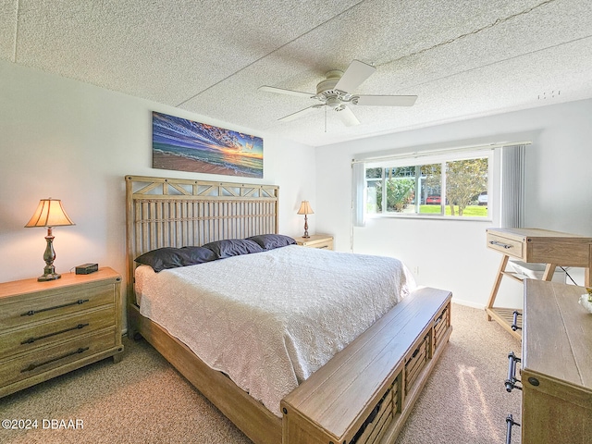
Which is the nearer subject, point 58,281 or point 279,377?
point 279,377

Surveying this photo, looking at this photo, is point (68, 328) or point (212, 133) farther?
point (212, 133)

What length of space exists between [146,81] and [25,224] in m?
1.62

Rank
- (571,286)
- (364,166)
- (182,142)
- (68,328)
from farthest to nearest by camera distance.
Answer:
(364,166) → (182,142) → (68,328) → (571,286)

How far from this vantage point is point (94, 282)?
6.89ft

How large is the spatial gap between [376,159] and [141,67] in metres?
3.37

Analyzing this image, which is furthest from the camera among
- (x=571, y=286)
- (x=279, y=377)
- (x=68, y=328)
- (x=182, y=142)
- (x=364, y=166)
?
(x=364, y=166)

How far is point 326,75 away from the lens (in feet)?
7.18

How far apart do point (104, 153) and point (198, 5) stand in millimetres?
1850

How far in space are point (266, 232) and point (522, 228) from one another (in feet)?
11.1

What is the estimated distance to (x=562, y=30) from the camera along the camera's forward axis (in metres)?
1.67

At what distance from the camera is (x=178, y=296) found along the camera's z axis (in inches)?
79.3

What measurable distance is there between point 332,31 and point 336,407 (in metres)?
2.14

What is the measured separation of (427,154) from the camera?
3738mm

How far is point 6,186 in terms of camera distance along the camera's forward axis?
207 cm

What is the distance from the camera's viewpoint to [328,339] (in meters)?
1.55

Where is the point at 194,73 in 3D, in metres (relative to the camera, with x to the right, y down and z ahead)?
(-0.89, -1.30, 2.23)

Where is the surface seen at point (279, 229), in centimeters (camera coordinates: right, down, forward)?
(-28, 14, 446)

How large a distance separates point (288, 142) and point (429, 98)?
237cm

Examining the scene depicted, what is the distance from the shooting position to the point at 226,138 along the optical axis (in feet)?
11.7

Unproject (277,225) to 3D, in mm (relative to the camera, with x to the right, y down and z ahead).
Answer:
(-317, 54, 4273)

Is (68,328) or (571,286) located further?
(68,328)

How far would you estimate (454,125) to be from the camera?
11.7 ft
